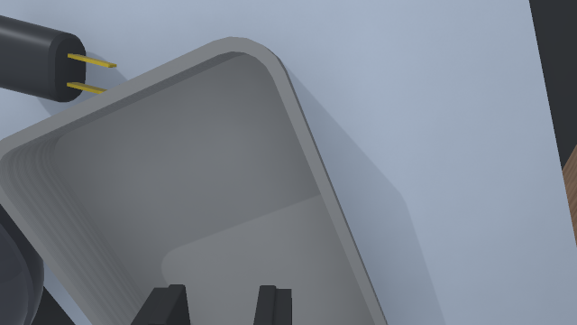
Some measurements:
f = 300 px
Q1. At what distance from the camera does the tray @ (189, 195) appear?
A1. As far as I can tell, the tray @ (189, 195) is 16.5 cm from the camera.

Q2. I'm trying to tell which is farther from the camera, the plug @ (43, 61) or the point at (387, 315).
A2. Of the plug @ (43, 61) and the point at (387, 315), the more distant from the viewpoint is the point at (387, 315).

Q3. Along the viewing direction, how far away is the point at (348, 317)?
A3. Seen from the camera, the point at (348, 317) lies at a depth of 18.8 cm.

Q4. Check whether the distance from the camera to the point at (399, 200) exceeds 40 cm.
A4. no

Q5. Can you estimate how far the point at (444, 130) is from the tray @ (189, 195)?
A5. As the crow flies, the tray @ (189, 195) to the point at (444, 130) is 13.8 cm.

Q6. What's the camera depth reading for the point at (354, 79)?
A6. Looking through the camera, the point at (354, 79) is about 14.8 cm away.

Q7. From the viewpoint of this shot, is the point at (444, 130) under 30 cm away?
A7. yes

